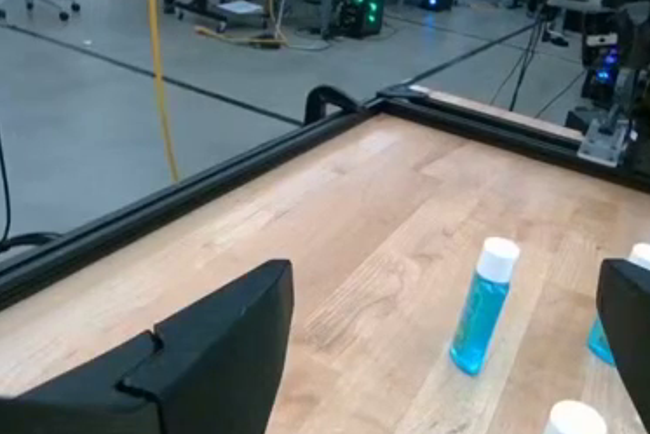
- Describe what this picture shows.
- A robot gripper's black fingers are above a wooden table with a few white-capped bottles on it, and a grey floor with cables and equipment is in the background.
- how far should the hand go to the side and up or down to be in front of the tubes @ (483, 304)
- 4.7 centimetres to the right, 14.0 centimetres down
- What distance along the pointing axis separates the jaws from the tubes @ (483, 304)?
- Roughly 21.3 centimetres
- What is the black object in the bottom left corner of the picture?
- A gripper finger
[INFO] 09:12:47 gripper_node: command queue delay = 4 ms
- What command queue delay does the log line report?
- The log line reports a command queue delay of 4 ms.
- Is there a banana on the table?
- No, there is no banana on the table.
